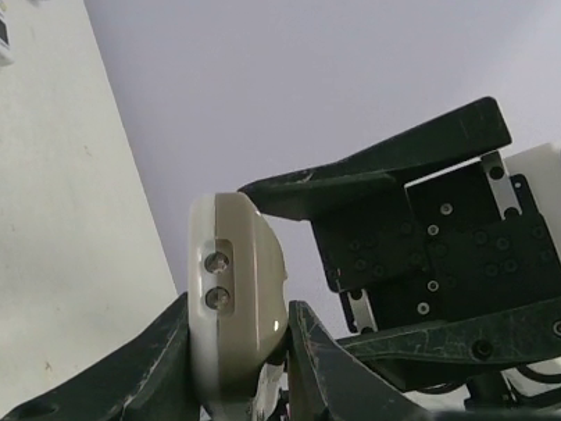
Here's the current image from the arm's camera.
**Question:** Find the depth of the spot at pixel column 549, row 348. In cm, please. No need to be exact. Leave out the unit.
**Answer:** 21

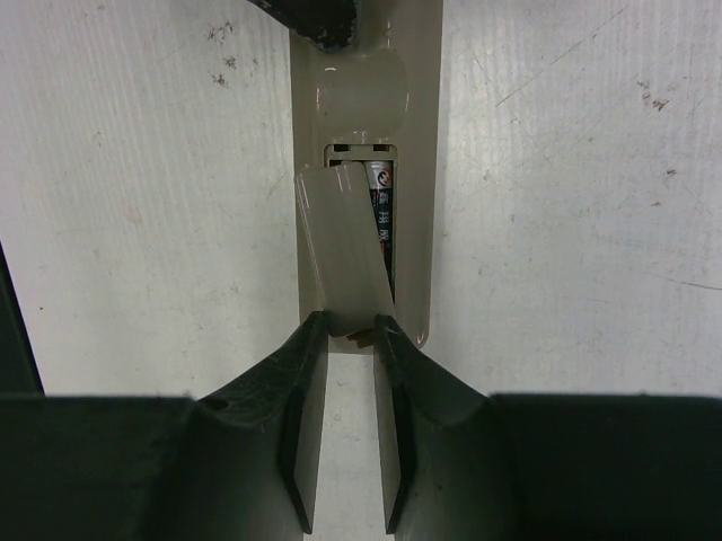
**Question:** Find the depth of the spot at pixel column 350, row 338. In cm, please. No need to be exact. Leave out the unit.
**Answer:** 15

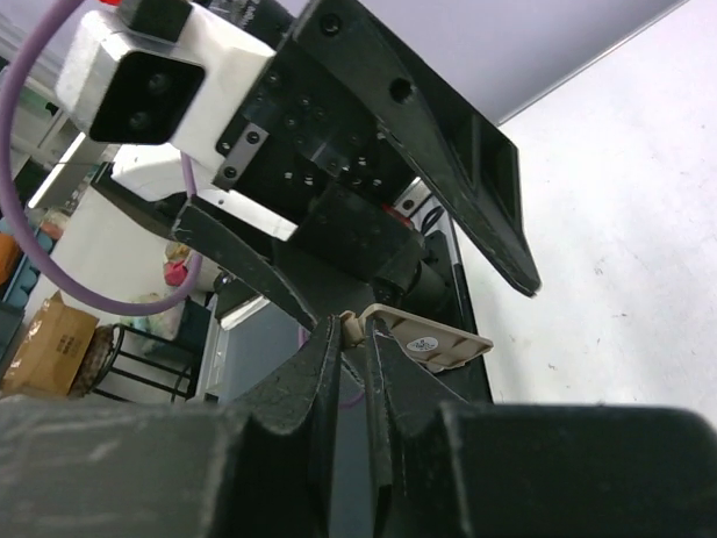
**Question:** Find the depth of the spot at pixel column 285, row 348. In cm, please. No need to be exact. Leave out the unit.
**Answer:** 75

